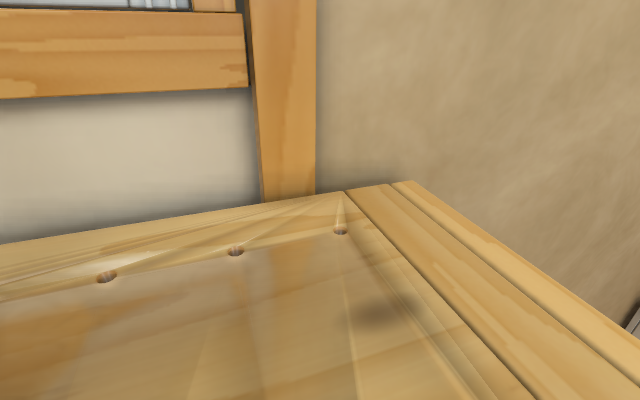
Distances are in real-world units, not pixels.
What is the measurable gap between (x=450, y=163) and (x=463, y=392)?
0.380m

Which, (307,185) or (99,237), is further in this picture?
(307,185)

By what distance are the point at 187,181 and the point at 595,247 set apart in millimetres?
940

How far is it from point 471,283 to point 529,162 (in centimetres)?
41.0

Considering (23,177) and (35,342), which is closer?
(35,342)

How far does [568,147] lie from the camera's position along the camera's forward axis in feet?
1.938

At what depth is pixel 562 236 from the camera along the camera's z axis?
0.725m

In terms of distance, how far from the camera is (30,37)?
261mm

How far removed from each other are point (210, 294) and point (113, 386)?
0.081 m

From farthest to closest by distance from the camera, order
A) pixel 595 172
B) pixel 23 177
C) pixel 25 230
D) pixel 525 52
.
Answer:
pixel 595 172 > pixel 525 52 > pixel 25 230 > pixel 23 177

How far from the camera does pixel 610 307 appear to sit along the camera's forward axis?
1.019m

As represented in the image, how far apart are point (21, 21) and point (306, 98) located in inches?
9.46

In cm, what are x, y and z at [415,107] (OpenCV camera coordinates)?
(12.8, -12.4, 44.0)

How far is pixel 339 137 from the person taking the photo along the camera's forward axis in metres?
0.422

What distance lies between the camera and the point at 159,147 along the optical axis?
0.348m

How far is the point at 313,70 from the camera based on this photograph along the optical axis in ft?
1.120

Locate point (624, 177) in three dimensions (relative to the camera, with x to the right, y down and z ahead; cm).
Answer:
(65.2, -4.8, 70.2)

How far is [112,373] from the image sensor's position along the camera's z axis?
0.648 ft

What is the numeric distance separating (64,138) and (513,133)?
59.7 centimetres

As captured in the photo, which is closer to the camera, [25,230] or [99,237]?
[99,237]

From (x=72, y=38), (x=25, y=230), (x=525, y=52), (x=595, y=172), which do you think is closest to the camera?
(x=72, y=38)

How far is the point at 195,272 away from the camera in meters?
0.277

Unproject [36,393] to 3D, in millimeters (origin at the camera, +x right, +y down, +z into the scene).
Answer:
(-161, 110, 186)
